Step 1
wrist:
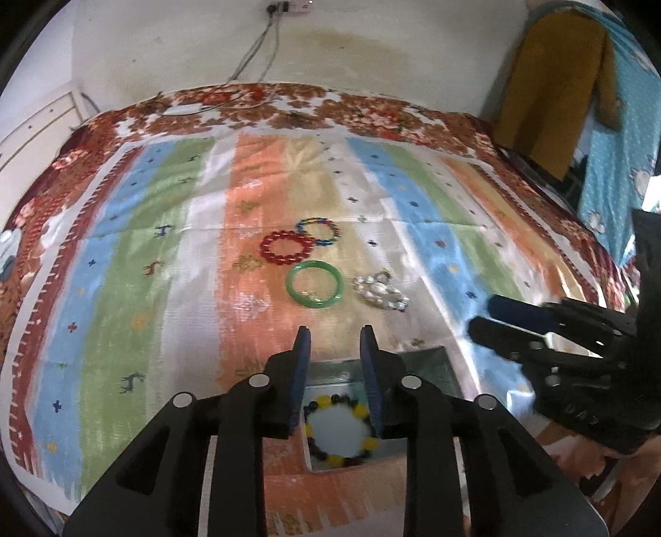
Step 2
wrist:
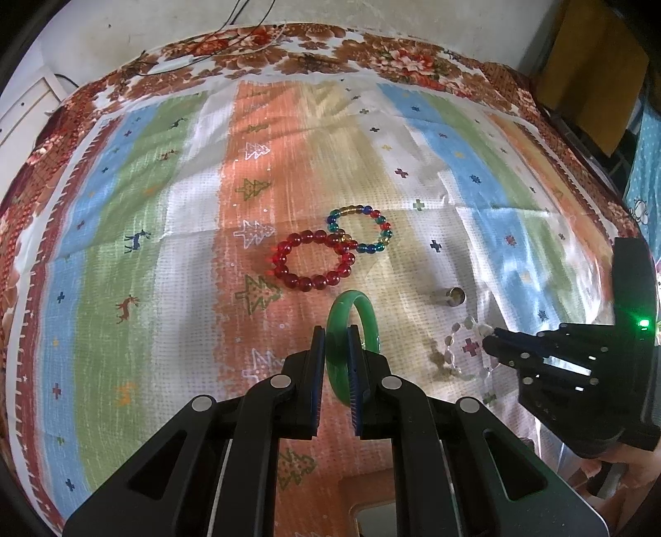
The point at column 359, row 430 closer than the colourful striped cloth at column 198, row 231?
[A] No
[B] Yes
B
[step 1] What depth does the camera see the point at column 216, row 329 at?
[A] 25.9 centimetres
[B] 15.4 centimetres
A
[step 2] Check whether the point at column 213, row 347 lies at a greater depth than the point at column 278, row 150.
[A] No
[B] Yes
A
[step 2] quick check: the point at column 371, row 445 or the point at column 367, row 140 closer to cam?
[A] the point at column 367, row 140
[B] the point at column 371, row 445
B
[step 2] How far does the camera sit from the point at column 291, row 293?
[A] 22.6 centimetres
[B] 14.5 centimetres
A
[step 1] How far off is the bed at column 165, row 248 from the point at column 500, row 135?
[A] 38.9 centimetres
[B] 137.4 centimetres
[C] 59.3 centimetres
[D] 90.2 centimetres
B
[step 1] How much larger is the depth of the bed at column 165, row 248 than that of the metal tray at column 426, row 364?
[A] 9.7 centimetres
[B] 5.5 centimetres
A
